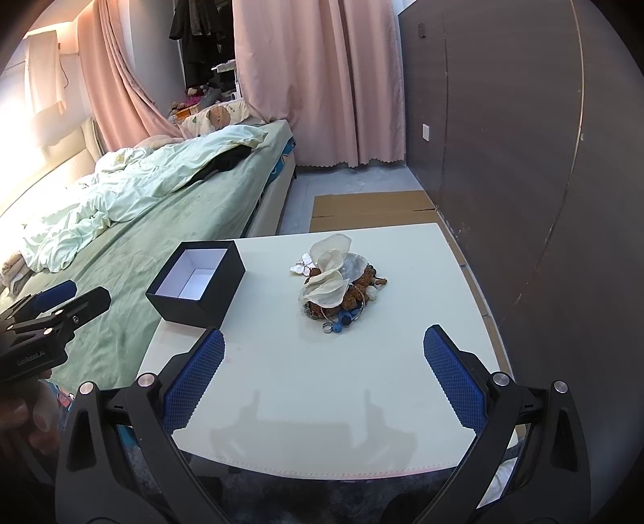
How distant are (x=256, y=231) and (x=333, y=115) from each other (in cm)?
114.8

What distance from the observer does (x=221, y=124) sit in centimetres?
159.7

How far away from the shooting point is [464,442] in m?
0.158

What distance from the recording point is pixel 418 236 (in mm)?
390

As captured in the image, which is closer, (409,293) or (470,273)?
(409,293)

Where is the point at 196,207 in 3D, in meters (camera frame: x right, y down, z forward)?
(-0.350, -0.142, 0.613)

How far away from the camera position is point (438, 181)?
46.20 inches

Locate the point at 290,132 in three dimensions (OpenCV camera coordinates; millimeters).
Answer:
(-218, -852, 1501)

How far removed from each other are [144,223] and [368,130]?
1486 mm

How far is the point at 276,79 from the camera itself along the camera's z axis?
129.0 cm

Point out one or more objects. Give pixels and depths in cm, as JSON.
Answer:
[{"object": "white square worktop", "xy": [362, 383], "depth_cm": 23.1}]

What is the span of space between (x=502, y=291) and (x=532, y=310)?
174mm

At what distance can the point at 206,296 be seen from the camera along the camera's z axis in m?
0.276

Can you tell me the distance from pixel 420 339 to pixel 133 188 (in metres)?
0.957

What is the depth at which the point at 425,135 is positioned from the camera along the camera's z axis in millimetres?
1230

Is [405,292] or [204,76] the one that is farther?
[204,76]

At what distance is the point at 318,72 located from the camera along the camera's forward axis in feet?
4.108

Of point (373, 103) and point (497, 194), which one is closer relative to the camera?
point (497, 194)
